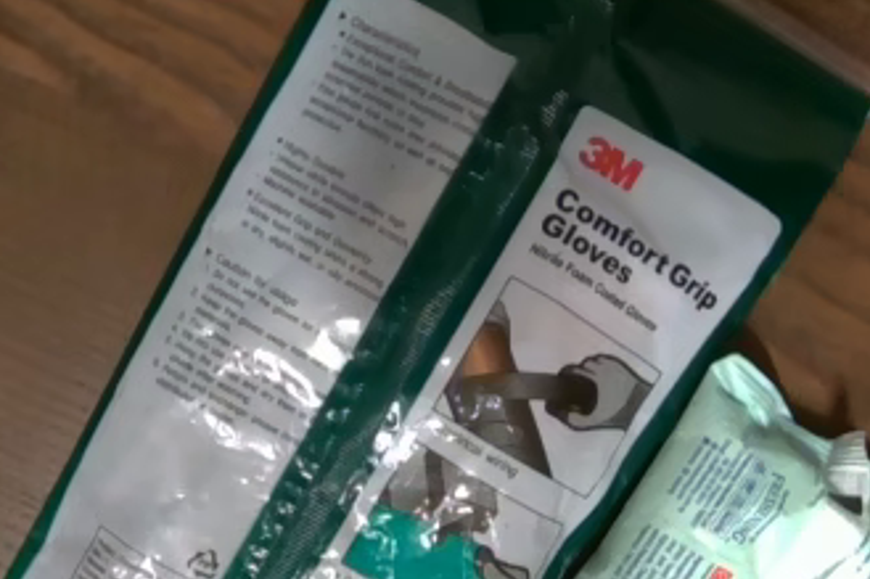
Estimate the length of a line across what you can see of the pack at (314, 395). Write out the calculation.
Real size ≈ 12.8 cm
Endpoints: (155, 299), (576, 552)
Apparent size = √((576 − 155)² + (552 − 299)²) = 491 px
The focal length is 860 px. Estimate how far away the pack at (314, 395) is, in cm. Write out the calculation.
Distance from the camera = focal length × real size ÷ apparent size = 860 × 12.8 ÷ 491 = 22.4 cm
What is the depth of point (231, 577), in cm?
22.8
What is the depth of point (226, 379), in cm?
22.4
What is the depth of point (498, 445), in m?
0.22
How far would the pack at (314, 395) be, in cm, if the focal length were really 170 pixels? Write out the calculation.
Distance from the camera = focal length × real size ÷ apparent size = 170 × 12.8 ÷ 491 = 4.4 cm
